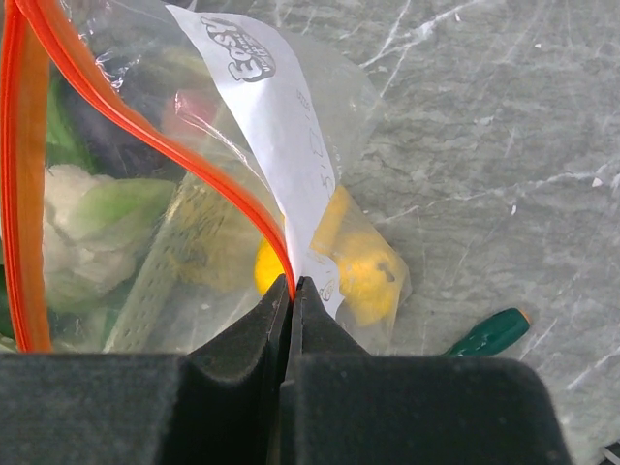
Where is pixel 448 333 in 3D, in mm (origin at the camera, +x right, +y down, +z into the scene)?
(120, 88, 364)

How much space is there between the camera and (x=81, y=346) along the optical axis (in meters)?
0.379

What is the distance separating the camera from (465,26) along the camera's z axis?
388 millimetres

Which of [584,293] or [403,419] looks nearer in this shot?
[403,419]

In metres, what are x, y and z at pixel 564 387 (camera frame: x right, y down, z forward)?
(0.213, 0.130, 0.350)

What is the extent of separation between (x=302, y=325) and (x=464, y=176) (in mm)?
322

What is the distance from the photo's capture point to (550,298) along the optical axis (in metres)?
0.357

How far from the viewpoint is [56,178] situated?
1.085 ft

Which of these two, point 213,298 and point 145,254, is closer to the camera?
point 145,254

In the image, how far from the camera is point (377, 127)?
388mm

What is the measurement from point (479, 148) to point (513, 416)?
38.3cm

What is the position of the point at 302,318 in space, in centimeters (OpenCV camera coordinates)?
(-0.2, 2.0, 10.0)

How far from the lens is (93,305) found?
350mm

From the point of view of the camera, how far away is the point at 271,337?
0.089m

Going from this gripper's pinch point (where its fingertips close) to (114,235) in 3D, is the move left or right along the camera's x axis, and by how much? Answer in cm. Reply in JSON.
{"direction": "left", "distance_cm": 14.6}

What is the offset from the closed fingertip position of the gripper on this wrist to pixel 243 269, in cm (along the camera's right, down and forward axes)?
(-5.6, 1.6, 24.1)

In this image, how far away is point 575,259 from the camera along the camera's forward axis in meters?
0.358

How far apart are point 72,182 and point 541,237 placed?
39.2cm

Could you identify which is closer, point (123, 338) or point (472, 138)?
point (123, 338)

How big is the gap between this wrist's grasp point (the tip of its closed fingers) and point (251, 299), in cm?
24.6

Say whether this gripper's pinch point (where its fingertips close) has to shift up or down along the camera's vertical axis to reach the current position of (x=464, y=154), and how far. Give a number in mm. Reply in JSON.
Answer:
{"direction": "up", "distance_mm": 88}

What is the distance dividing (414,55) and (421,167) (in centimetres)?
10.7

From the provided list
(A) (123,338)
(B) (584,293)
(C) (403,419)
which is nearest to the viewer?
(C) (403,419)

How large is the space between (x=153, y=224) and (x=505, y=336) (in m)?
0.302

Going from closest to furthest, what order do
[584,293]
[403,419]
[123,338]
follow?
[403,419] < [123,338] < [584,293]

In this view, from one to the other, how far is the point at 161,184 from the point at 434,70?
268mm

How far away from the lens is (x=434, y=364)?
33 mm
